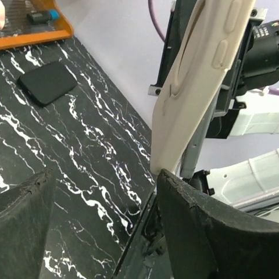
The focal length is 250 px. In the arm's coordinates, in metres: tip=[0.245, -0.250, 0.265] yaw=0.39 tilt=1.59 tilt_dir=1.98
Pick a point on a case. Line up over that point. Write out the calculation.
Case: at (201, 75)
Where the gripper would land: (105, 171)
Error right in the picture ≈ -0.009 m (as if seen from straight overhead; perspective puts the point's pixel right of the landing spot)
Error up in the picture ≈ 0.009 m
Picture right, in the arm's axes = (cos(yaw), sin(yaw)) = (cos(0.39), sin(0.39)) = (0.925, 0.380)
Picture up, in the arm's axes = (-sin(yaw), cos(yaw)) = (-0.380, 0.925)
Move = error right × picture right + error up × picture up = -0.009 × (0.925, 0.380) + 0.009 × (-0.380, 0.925) = (-0.012, 0.005) m
Target = tip + move = (0.245, -0.250) + (-0.012, 0.005) = (0.233, -0.245) m
Distance to move = √((-0.012)² + 0.005²) = 0.013 m
Lined up already (within 0.02 m)? 0.013 < 0.02, so yes
